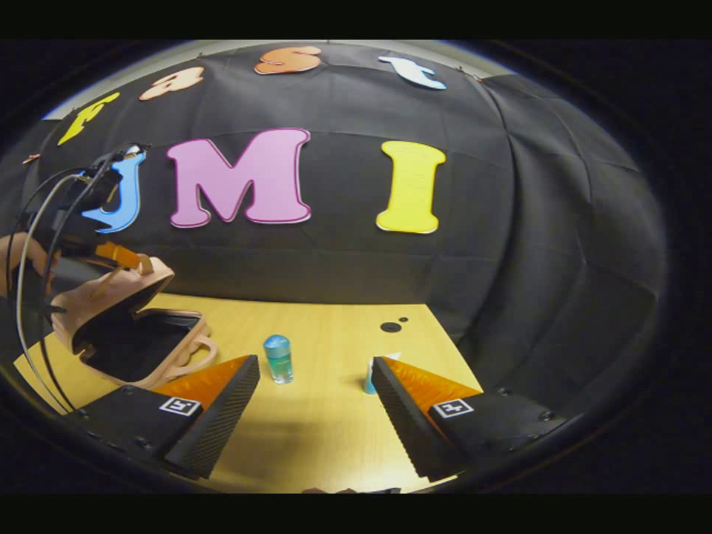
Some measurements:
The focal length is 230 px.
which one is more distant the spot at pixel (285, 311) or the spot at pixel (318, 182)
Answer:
spot at pixel (285, 311)
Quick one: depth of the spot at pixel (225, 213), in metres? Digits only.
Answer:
0.46
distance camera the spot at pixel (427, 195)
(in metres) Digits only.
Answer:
0.52
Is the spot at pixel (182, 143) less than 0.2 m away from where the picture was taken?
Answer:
No.
